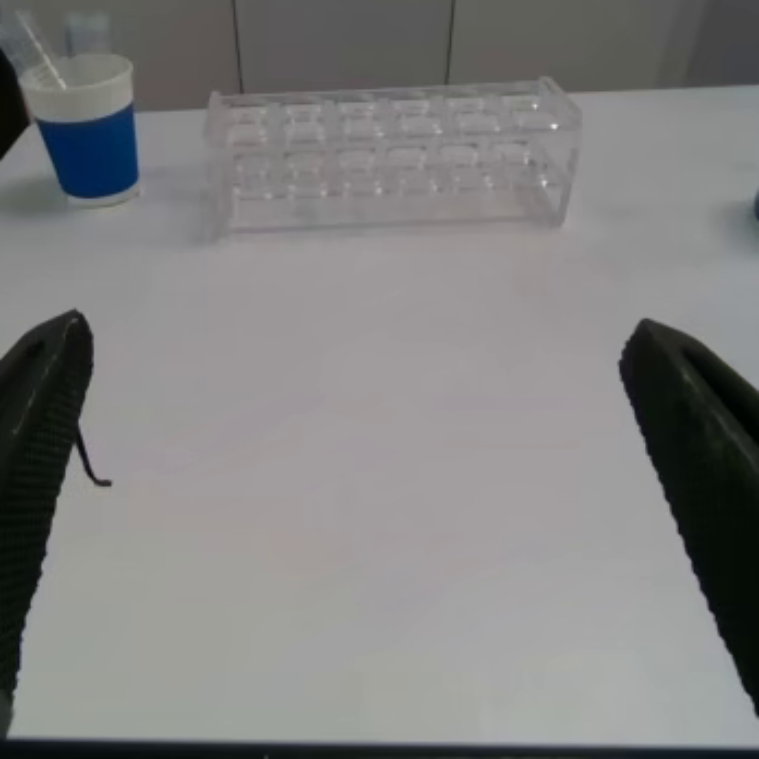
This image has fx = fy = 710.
- What's the end-to-end length of the blue paper cup at (81, 114)? Roughly is fine. Tell me briefly.
- The length of the blue paper cup at (81, 114) is about 11 centimeters.
